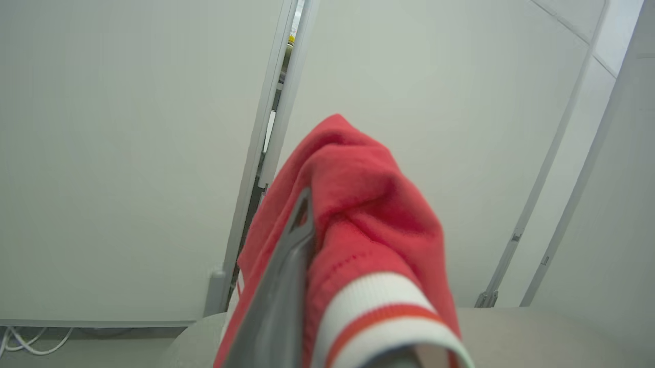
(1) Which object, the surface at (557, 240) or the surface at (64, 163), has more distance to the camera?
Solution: the surface at (557, 240)
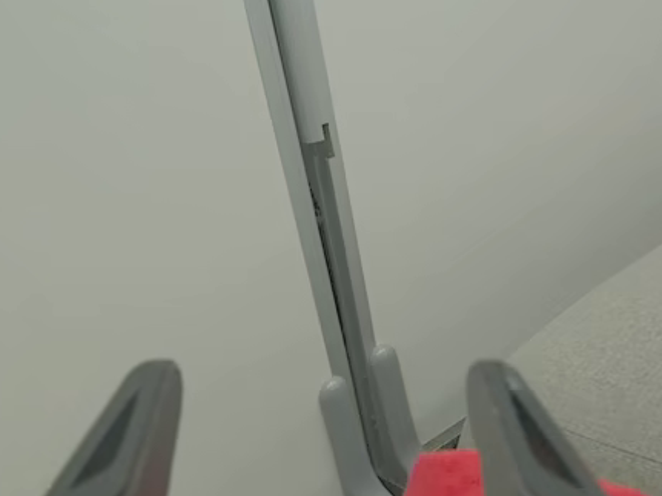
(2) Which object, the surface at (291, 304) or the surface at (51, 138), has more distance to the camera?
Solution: the surface at (291, 304)
